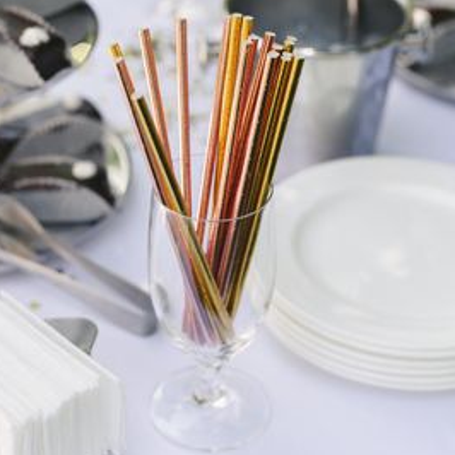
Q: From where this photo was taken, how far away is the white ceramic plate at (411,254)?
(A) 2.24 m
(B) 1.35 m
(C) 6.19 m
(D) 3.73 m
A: (B) 1.35 m
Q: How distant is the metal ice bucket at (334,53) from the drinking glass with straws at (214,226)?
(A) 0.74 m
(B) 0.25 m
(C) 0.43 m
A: (B) 0.25 m
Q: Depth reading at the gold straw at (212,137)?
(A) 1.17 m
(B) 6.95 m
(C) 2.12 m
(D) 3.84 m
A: (A) 1.17 m
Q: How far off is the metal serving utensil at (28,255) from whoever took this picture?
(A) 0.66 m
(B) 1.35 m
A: (B) 1.35 m
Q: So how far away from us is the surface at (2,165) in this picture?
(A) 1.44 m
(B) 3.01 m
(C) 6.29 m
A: (A) 1.44 m
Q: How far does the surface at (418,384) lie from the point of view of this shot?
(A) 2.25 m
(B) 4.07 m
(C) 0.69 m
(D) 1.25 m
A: (D) 1.25 m
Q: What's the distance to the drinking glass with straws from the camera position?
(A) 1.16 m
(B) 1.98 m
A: (A) 1.16 m
